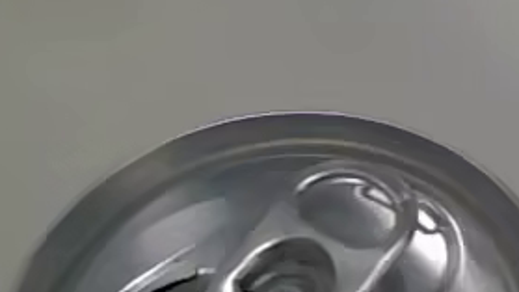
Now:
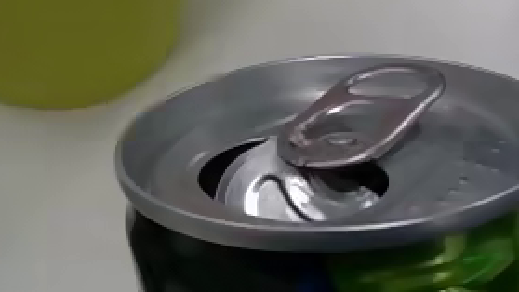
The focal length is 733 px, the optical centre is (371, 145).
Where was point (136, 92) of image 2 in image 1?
out of view
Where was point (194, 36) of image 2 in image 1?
out of view
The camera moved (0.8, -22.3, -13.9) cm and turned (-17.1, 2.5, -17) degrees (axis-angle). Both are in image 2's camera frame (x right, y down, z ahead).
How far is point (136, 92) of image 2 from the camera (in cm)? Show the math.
In image 1: out of view, so can't triangulate
Estimated depth ≈ 43.9 cm
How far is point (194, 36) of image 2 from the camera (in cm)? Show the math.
In image 1: out of view, so can't triangulate
Estimated depth ≈ 46.8 cm
